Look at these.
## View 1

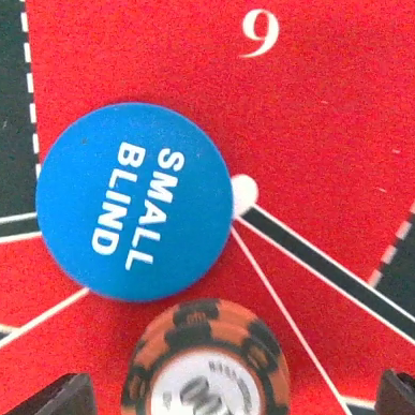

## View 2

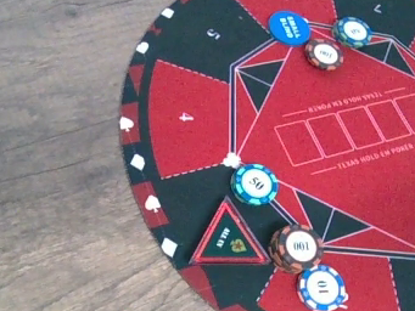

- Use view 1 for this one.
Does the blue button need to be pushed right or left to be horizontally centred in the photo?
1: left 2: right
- 2
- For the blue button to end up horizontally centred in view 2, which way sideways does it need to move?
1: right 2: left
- 2
